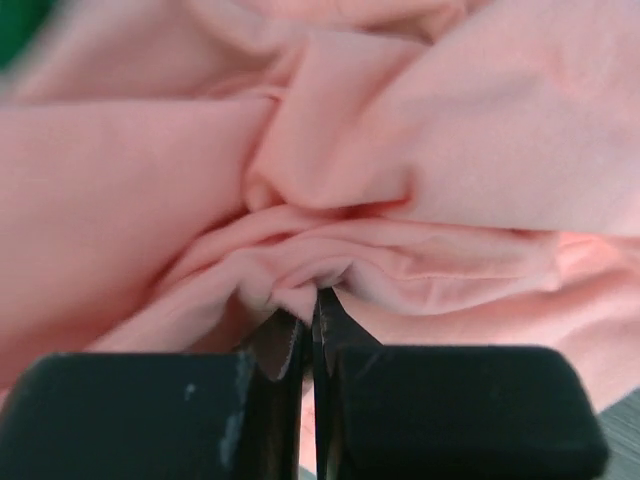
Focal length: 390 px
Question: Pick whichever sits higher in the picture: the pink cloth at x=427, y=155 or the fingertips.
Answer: the pink cloth at x=427, y=155

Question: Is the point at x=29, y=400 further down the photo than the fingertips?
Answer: yes

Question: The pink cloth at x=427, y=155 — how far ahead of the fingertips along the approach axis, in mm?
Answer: about 17 mm

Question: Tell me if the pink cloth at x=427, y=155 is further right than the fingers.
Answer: yes

